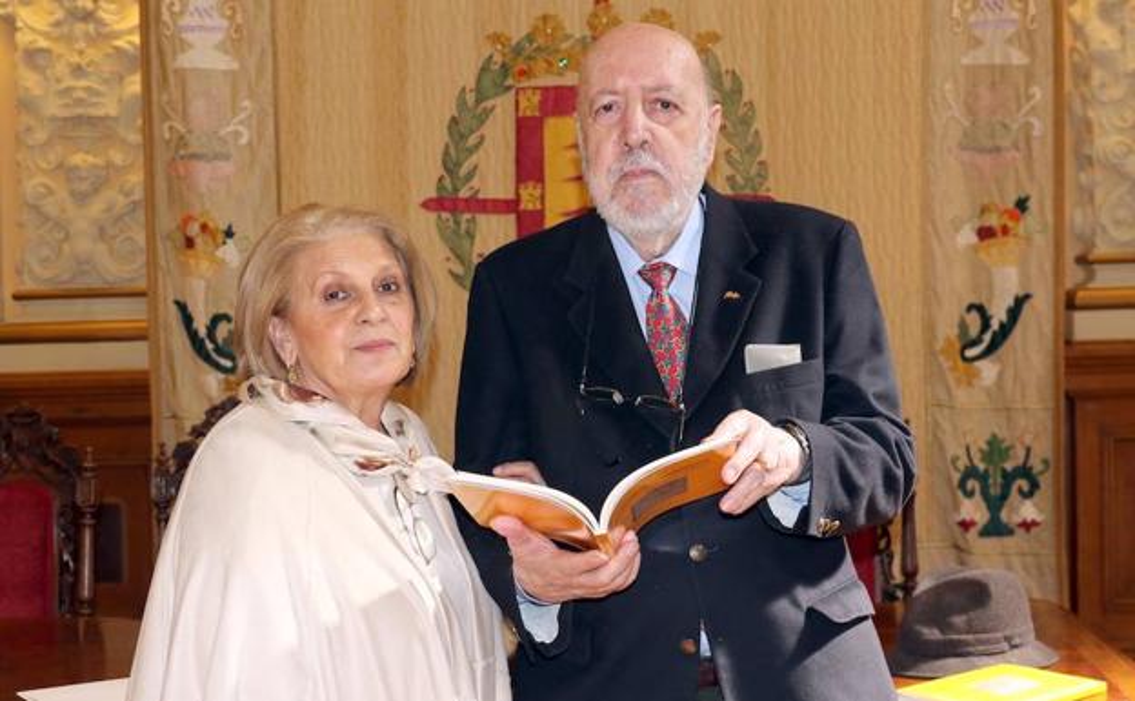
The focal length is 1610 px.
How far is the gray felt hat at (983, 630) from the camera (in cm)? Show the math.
Opposite edges: (891, 671), (1057, 654)
True span ≈ 31.3 cm
Span in pixels = sqrt((1057 - 891)^2 + (671 - 654)^2) = 167 px
Distance from the camera = focal length * true span / span in pixels = 1610 * 31.3 / 167 = 301.8 cm
